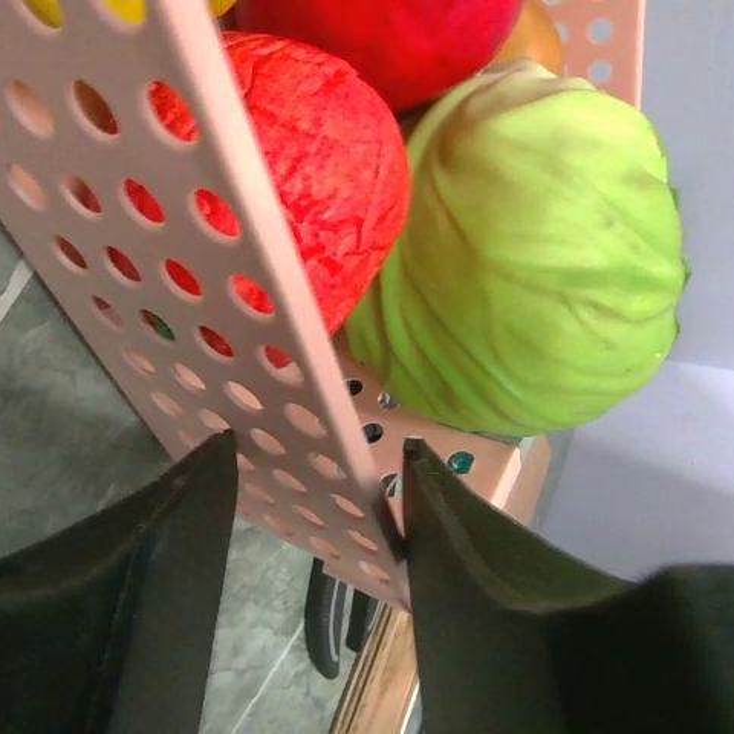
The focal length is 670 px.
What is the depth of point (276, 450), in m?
0.140
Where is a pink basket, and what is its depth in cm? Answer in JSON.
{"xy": [20, 84], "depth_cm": 9.7}
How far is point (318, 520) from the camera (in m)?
0.159
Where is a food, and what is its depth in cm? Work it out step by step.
Location: (511, 324)
Opposite edges: (477, 430), (594, 88)
Span in the image = sqrt((594 - 477)**2 + (430 - 88)**2) = 361 px
Physical span ~ 8.6 cm
Distance = focal length * physical span / span in the image = 670 * 8.6 / 361 = 16.0 cm
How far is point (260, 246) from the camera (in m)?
0.088
